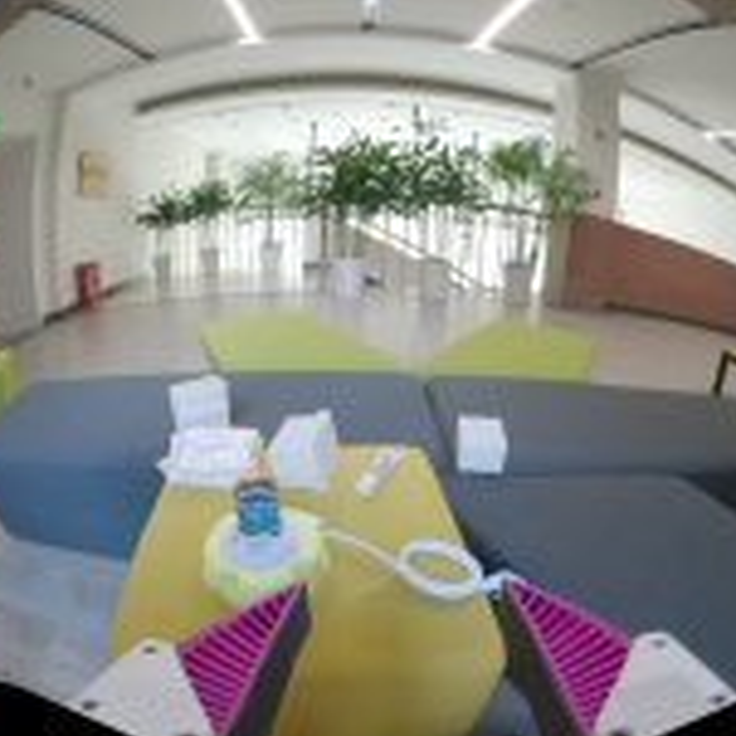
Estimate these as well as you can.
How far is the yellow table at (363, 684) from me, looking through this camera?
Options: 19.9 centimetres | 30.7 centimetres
30.7 centimetres
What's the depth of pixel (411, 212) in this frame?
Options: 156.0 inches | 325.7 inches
156.0 inches
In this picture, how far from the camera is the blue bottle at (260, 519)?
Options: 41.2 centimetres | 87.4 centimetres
41.2 centimetres
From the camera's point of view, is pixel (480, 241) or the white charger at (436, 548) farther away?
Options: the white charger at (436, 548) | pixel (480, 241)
pixel (480, 241)
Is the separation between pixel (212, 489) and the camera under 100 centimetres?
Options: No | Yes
Yes
